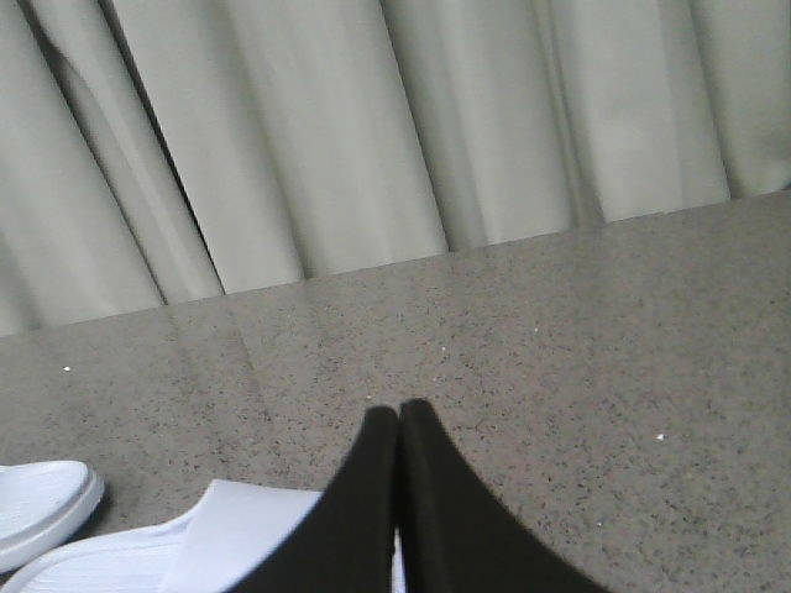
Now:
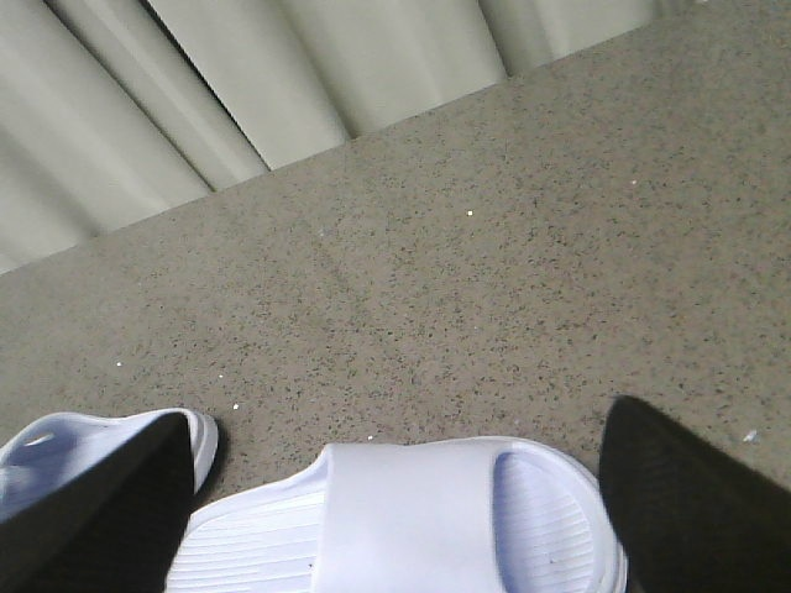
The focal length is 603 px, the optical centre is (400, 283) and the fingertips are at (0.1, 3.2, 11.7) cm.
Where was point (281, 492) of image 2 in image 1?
[152, 537]
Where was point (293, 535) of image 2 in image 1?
[152, 577]
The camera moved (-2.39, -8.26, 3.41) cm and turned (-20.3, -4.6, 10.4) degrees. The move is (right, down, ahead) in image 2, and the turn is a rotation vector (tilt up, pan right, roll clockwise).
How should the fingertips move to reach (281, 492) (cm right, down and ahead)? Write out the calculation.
Same point in image 1: (152, 537)
Lens distortion: small
Corrected for the turn = (152, 537) rotated by (20.3, 4.6, -10.4) degrees = (251, 339)
Disparity in y = 339 - 492 = -153 px
Pixels from centre = 339 - 283 = 56 px
Depth = (focal length * move down - pixels from centre * move ahead) / disparity = (603 * (-8.26) - 56 * 3.41) / (-153) = (-4980.78 - 190.96) / (-153) = -5171.74 / (-153) = 33.8 cm
Right of the camera = (x - centre x) * depth / focal length = (281 - 400) * 33.8 / 603 = -6.7 cm
Down from the camera = (y - centre y) * depth / focal length = (492 - 283) * 33.8 / 603 = 11.7 cm
From the fingertips = (right, down, depth) - fingertips = (-6.7, 11.7, 33.8) - (0.1, 3.2, 11.7) = (-6.8, 8.5, 22.1) cm
If I closed now, would that point be between the fingertips? no
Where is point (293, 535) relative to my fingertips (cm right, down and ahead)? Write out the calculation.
Same point in image 1: (152, 577)
Lens distortion: small
Corrected for the turn = (152, 577) rotated by (20.3, 4.6, -10.4) degrees = (261, 370)
Disparity in y = 370 - 535 = -165 px
Pixels from centre = 370 - 283 = 87 px
Depth = (focal length * move down - pixels from centre * move ahead) / disparity = (603 * (-8.26) - 87 * 3.41) / (-165) = (-4980.78 - 296.67) / (-165) = -5277.45 / (-165) = 32.0 cm
Right of the camera = (x - centre x) * depth / focal length = (293 - 400) * 32.0 / 603 = -5.7 cm
Down from the camera = (y - centre y) * depth / focal length = (535 - 283) * 32.0 / 603 = 13.4 cm
From the fingertips = (right, down, depth) - fingertips = (-5.7, 13.4, 32.0) - (0.1, 3.2, 11.7) = (-5.8, 10.2, 20.3) cm
If I closed now, would that point be between the fingertips? no
